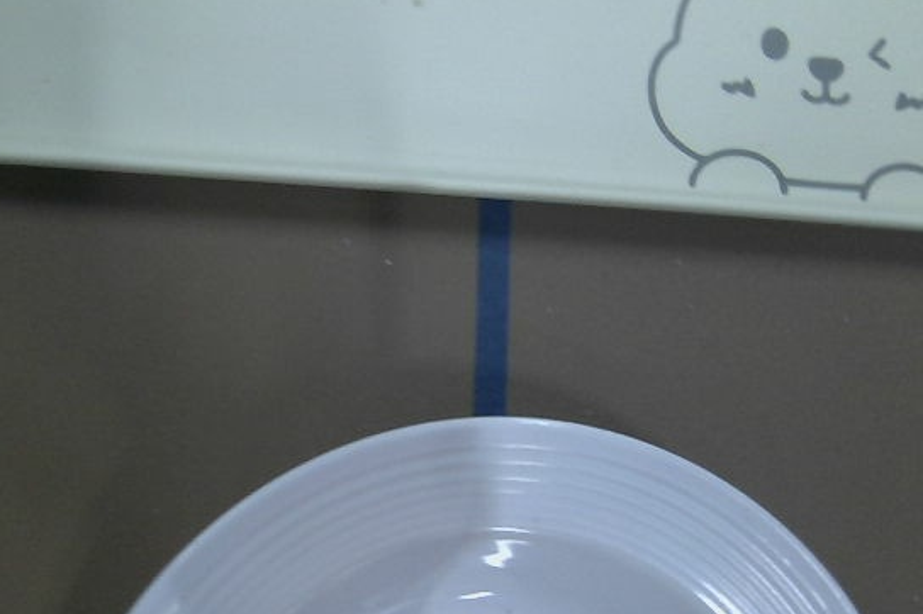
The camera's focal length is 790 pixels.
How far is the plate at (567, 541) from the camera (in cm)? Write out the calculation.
Physical size ≈ 17.6 cm
Opposite edges: (151, 585), (835, 585)
Size in the image = 835 - 151 = 684 px
Distance = focal length * physical size / size in the image = 790 * 17.6 / 684 = 20.3 cm
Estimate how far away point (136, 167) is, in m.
0.23
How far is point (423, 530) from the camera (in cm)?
21.3
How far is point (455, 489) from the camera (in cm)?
21.1
